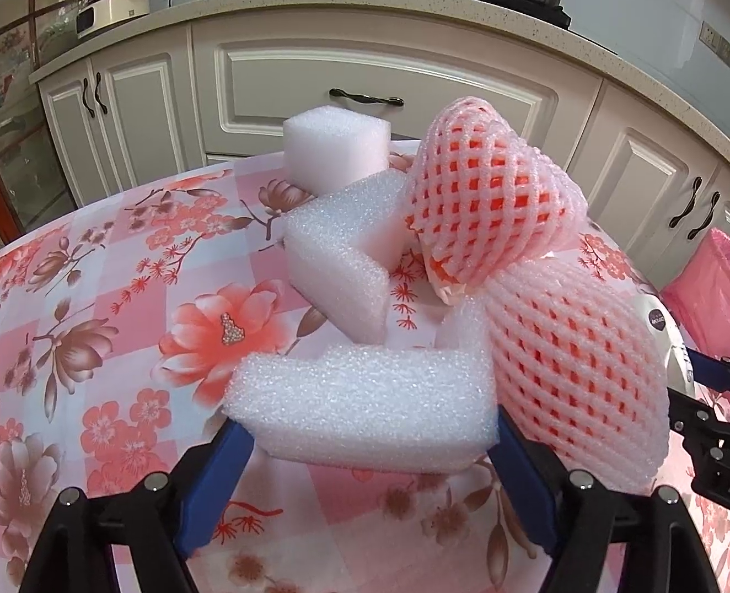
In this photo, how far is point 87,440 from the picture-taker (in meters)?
0.118

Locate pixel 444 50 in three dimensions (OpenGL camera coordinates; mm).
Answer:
(120, 384, -416)

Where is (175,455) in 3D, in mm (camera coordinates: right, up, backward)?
(-87, -70, -124)

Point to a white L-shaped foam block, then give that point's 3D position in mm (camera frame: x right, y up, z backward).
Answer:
[371,402], at (2, -32, -100)

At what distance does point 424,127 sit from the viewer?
527 millimetres

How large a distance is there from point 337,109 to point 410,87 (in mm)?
321

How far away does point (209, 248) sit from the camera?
213 millimetres

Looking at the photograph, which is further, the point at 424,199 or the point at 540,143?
the point at 540,143

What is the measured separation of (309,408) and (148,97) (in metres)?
0.859

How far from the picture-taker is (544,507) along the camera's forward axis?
0.199 ft

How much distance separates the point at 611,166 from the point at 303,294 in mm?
582

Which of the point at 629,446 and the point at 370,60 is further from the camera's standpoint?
the point at 370,60

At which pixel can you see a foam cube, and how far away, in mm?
(335, 146), 217 mm

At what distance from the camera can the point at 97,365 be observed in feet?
0.481

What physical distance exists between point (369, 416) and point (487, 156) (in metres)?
0.101

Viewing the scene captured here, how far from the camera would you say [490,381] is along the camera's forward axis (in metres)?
0.109

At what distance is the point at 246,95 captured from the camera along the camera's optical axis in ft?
1.823

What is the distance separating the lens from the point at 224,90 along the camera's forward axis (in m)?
0.553

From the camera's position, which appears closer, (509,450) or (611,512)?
(611,512)
